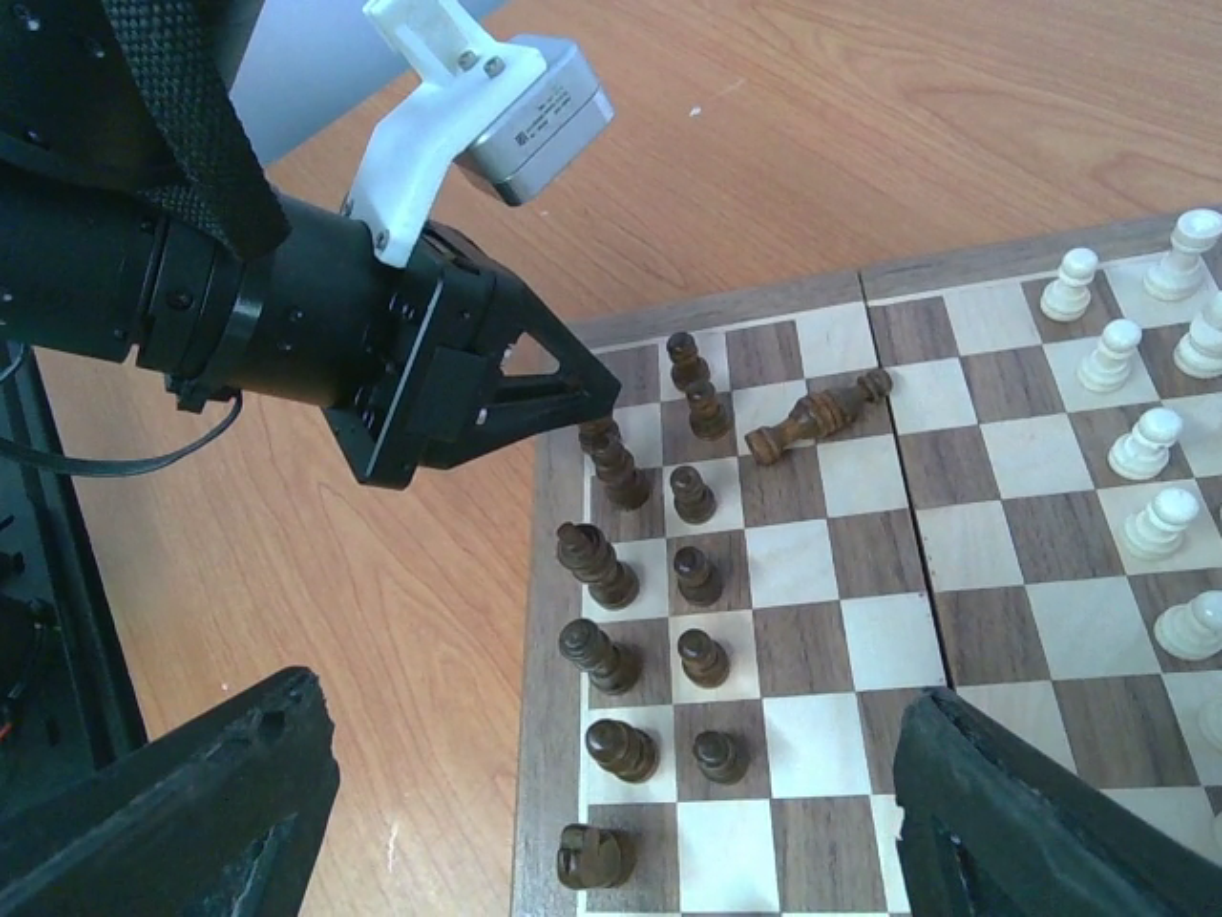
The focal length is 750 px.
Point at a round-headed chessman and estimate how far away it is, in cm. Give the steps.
Position in the image: (1138, 453)
Endpoints: (1120, 474), (1178, 416)
Apparent span = sqrt((1178 - 1120)^2 + (474 - 416)^2) = 82 px
Real span: about 2.7 cm
Distance = focal length * real span / apparent span = 750 * 2.7 / 82 = 24.7 cm
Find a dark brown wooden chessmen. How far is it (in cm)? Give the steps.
Position in the image: (821, 415)
Endpoints: (751, 448), (890, 379)
Apparent span = sqrt((890 - 751)^2 + (448 - 379)^2) = 155 px
Real span: about 5.8 cm
Distance = focal length * real span / apparent span = 750 * 5.8 / 155 = 28.1 cm
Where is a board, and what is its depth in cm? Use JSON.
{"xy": [923, 549], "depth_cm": 25.5}
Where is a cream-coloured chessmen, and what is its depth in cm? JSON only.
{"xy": [1177, 276], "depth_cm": 26.9}
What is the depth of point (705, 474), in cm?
29.1
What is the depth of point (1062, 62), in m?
0.38
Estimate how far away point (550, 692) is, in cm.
26.7
